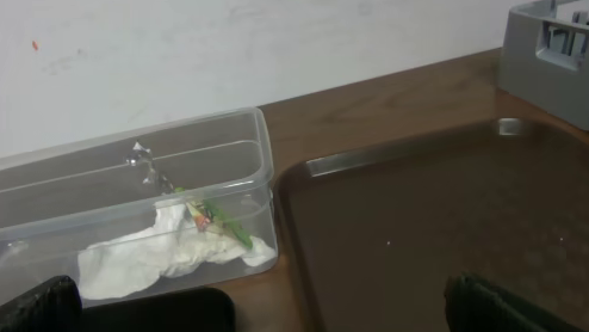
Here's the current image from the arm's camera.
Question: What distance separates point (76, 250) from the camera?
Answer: 28.2 centimeters, roughly.

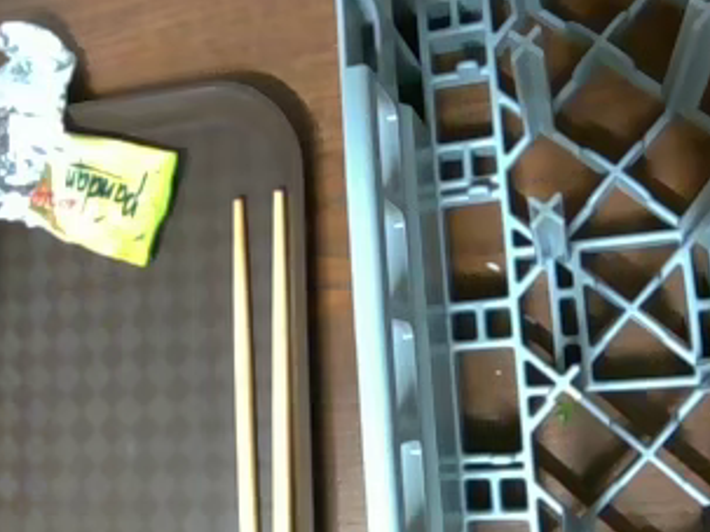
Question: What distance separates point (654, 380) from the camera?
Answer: 28.3 centimeters, roughly.

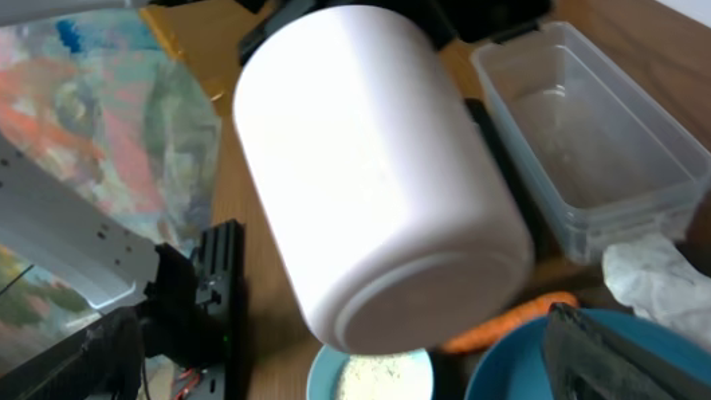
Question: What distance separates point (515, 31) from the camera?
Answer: 18.5 centimeters, roughly.

